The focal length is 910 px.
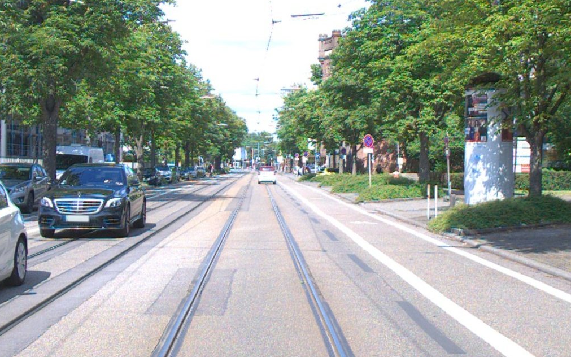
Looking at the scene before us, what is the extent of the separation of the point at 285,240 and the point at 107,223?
12.5ft

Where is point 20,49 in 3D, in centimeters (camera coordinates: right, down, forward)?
(-969, -448, 3300)

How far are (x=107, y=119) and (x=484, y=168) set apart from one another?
1168 inches

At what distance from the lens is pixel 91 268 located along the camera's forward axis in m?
13.5

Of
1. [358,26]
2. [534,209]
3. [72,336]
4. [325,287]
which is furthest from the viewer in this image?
[358,26]

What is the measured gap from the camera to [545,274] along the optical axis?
14.1 metres

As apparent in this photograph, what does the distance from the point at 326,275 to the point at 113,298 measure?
362cm

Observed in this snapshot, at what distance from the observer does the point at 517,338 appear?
853 cm

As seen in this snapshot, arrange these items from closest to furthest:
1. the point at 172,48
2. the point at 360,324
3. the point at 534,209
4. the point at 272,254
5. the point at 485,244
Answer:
the point at 360,324
the point at 272,254
the point at 485,244
the point at 534,209
the point at 172,48

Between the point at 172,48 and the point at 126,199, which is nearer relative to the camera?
the point at 126,199

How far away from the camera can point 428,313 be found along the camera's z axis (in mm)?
9843

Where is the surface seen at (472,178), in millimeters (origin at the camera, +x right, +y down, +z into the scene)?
(5999, -9, 29492)

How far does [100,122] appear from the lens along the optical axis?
54.0m

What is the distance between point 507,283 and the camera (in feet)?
41.7

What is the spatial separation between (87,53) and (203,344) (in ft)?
100

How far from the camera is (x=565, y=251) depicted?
1758cm

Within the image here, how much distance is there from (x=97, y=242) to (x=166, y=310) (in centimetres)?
868

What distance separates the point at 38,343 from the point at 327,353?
7.98 feet

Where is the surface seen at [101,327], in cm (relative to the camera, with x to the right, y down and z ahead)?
(-173, 134, 854)

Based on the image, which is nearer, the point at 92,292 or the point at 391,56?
the point at 92,292

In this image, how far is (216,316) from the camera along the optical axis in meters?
9.28

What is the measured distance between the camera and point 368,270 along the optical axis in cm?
1365

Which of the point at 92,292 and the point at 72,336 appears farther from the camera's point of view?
the point at 92,292
